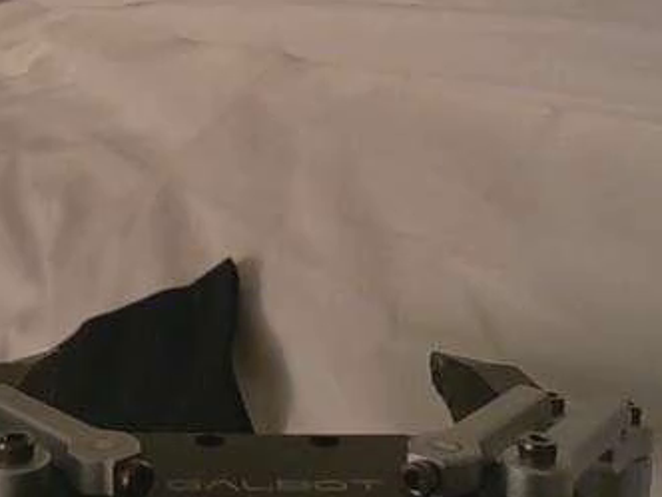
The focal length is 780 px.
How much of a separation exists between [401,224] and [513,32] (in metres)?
0.077

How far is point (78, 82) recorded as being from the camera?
574 millimetres

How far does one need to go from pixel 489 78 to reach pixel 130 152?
247 millimetres

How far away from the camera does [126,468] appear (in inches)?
4.57

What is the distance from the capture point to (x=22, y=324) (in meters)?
0.389

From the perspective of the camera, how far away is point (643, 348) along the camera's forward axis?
227 millimetres

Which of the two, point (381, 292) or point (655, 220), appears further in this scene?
point (381, 292)

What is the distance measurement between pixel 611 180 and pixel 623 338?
0.053 meters

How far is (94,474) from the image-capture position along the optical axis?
4.55 inches

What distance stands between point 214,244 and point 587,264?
15.6cm

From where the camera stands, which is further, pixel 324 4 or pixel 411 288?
pixel 324 4

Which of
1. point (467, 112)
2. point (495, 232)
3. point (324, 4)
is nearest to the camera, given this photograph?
point (495, 232)

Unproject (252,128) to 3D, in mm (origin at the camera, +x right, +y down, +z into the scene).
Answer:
(-39, -58, 379)

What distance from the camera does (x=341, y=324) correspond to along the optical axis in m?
0.281

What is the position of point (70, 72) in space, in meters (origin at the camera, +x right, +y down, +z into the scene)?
(-0.207, -0.140, 0.594)

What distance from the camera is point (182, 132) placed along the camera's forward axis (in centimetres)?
43.1

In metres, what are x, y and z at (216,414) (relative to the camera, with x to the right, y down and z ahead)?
(-0.041, 0.058, 0.277)

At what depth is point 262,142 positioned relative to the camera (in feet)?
1.204

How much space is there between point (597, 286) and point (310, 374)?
0.096m

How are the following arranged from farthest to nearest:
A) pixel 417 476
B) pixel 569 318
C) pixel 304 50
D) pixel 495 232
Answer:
1. pixel 304 50
2. pixel 495 232
3. pixel 569 318
4. pixel 417 476

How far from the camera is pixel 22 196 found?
47.7cm

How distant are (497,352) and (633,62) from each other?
9.7 centimetres

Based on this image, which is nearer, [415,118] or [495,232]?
[495,232]
